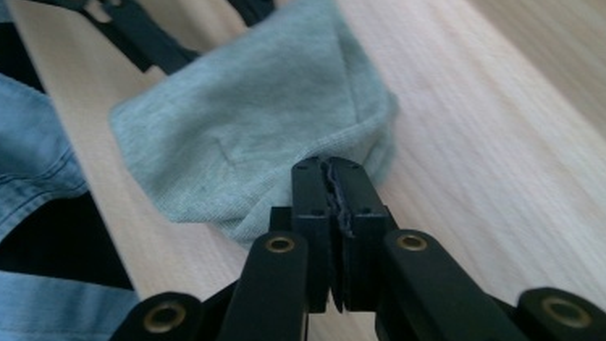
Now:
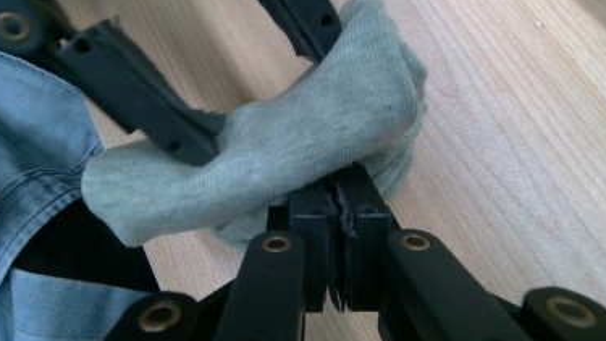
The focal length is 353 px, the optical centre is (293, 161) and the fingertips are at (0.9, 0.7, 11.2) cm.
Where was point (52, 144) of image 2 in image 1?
[22, 151]
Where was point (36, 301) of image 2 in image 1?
[10, 298]
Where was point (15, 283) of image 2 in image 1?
out of view
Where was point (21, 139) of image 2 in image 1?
out of view
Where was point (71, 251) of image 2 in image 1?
[44, 250]
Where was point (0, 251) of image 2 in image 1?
out of view
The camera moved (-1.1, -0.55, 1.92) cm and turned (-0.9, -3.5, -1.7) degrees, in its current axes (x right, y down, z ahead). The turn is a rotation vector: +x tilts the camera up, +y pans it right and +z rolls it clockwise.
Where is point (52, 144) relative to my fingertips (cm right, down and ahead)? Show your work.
In image 1: (22, 151)
Lens distortion: small
Corrected for the turn = (22, 151) rotated by (0.9, 3.5, 1.7) degrees = (55, 139)
Parallax in y = 139 - 144 = -5 px, too small to triangulate
Estimated depth ~ 24.2 cm
Right of the camera ~ -16.7 cm
Down from the camera ~ -1.2 cm
Offset = (right, down, depth) - fingertips = (-16.7, -1.2, 24.2) - (0.9, 0.7, 11.2) = (-17.6, -1.9, 13.0) cm
Between the fingers? no
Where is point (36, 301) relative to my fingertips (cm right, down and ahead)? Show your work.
In image 1: (10, 298)
Lens distortion: small
Corrected for the turn = (10, 298) rotated by (0.9, 3.5, 1.7) degrees = (42, 278)
Parallax in y = 278 - 301 = -23 px
Pixels from centre = 278 - 161 = 117 px
Depth = (focal length * move down - pixels from centre * move ahead) / parallax = (353 * (-0.55) - 117 * 1.92) / (-23) = (-194.15 - 224.64) / (-23) = -418.79 / (-23) = 18.2 cm
Right of the camera ~ -13.4 cm
Down from the camera ~ 7.3 cm
Offset = (right, down, depth) - fingertips = (-13.4, 7.3, 18.2) - (0.9, 0.7, 11.2) = (-14.3, 6.6, 7.0) cm
Between the fingers? no
